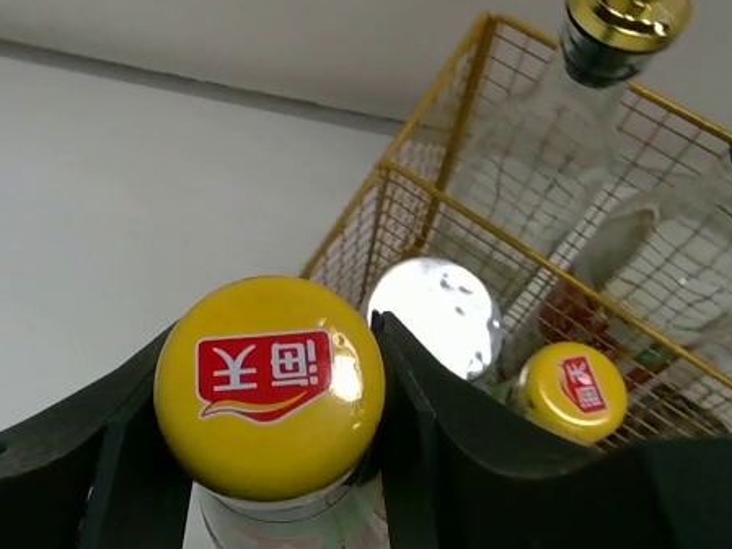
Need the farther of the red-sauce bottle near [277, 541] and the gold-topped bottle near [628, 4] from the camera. the gold-topped bottle
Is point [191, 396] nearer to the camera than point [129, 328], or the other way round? point [191, 396]
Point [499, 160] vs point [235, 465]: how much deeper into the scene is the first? 183 millimeters
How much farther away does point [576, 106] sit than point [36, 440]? 156 millimeters
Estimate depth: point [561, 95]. 230 millimeters
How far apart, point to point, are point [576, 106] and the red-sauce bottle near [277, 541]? 179 millimeters
